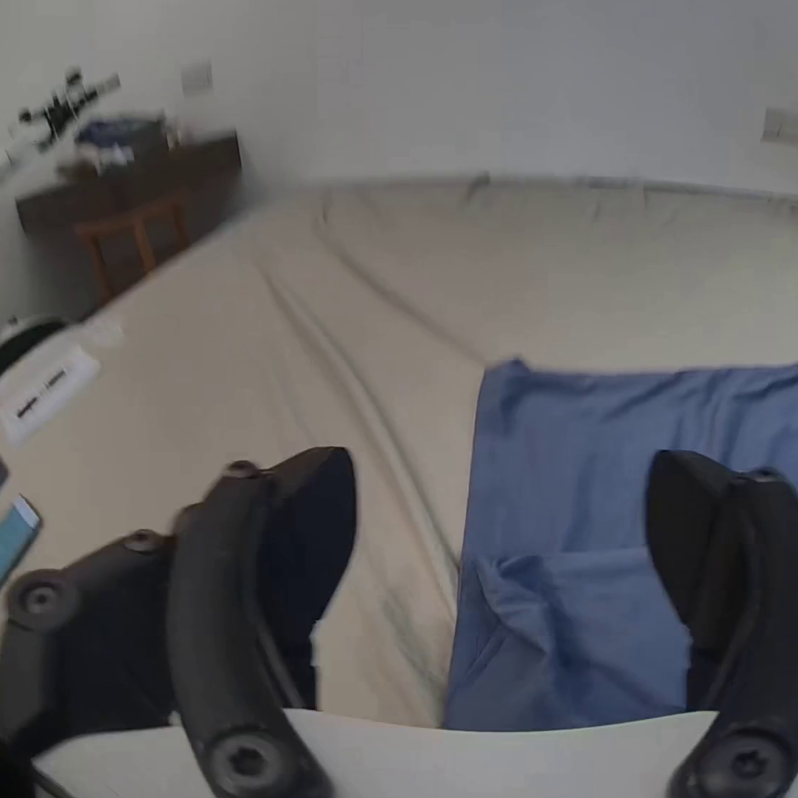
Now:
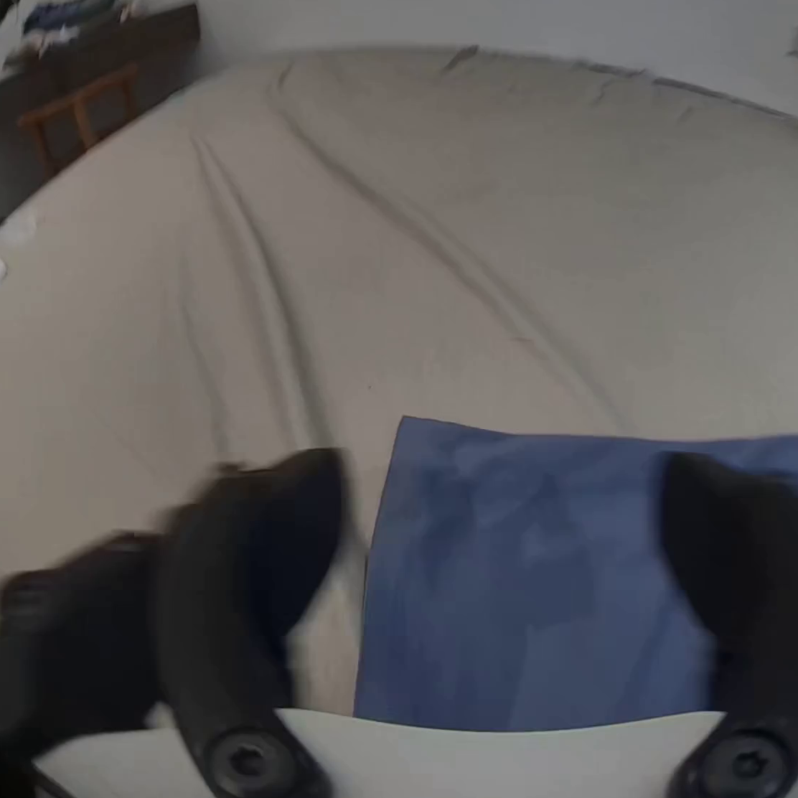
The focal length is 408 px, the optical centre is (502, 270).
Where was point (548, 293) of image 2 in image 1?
[553, 375]
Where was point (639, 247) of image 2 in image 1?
[620, 338]
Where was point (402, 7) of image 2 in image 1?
[421, 143]
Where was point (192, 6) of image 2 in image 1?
[233, 138]
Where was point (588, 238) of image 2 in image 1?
[582, 335]
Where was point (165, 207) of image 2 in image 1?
[253, 322]
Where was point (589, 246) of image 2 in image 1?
[582, 341]
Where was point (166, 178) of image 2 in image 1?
[246, 298]
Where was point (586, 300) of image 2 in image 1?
[580, 378]
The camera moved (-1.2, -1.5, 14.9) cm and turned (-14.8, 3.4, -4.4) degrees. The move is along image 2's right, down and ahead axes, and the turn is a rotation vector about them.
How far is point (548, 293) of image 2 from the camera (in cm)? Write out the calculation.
Same point in image 1: (553, 375)
Lens distortion: small
With the camera's turn undone = (553, 375) rotated by (14.8, -3.4, 4.4) degrees = (523, 270)
Disparity in x = 523 - 548 = -25 px
Pixels from centre = 523 - 502 = 21 px
Depth = (focal length * move right - pixels from centre * move ahead) / disparity = (408 * (-1.2) - 21 * 14.9) / (-25) = (-489.6 - 312.9) / (-25) = -802.5 / (-25) = 32.1 cm
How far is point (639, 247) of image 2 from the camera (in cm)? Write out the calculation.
Same point in image 1: (620, 338)
Lens distortion: small
With the camera's turn undone = (620, 338) rotated by (14.8, -3.4, 4.4) degrees = (591, 239)
Disparity in x = 591 - 639 = -48 px
Pixels from centre = 591 - 502 = 89 px
Depth = (focal length * move right - pixels from centre * move ahead) / disparity = (408 * (-1.2) - 89 * 14.9) / (-48) = (-489.6 - 1326.1) / (-48) = -1815.7 / (-48) = 37.8 cm
